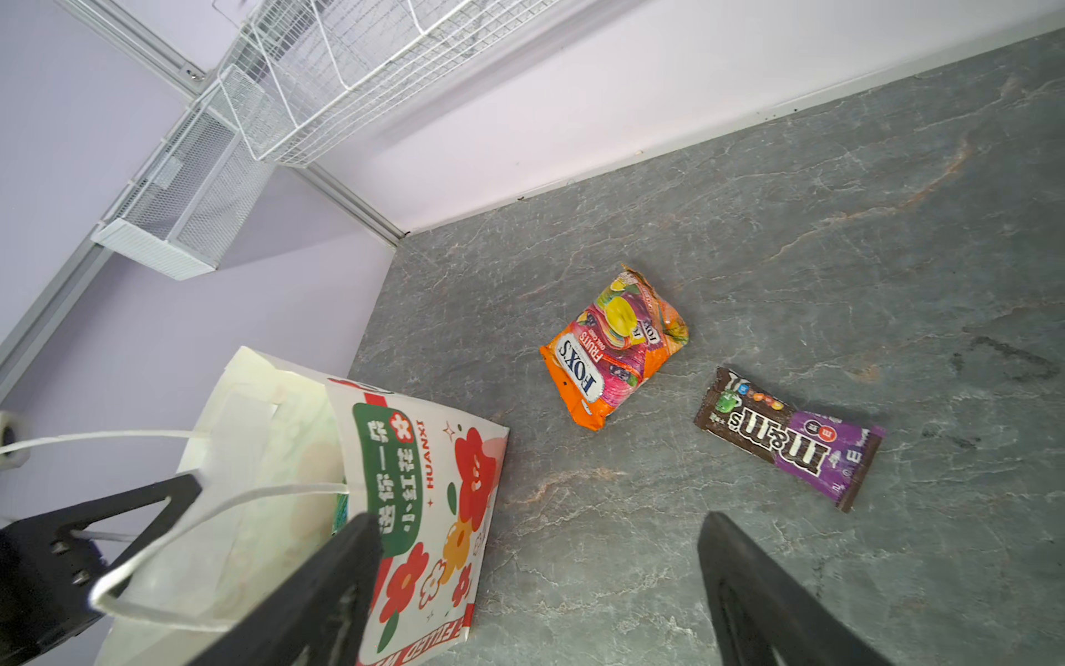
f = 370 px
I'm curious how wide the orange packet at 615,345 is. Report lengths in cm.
15 cm
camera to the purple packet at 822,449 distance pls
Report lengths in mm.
284 mm
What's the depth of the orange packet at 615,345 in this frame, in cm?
40 cm
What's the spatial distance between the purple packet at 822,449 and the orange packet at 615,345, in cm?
19 cm
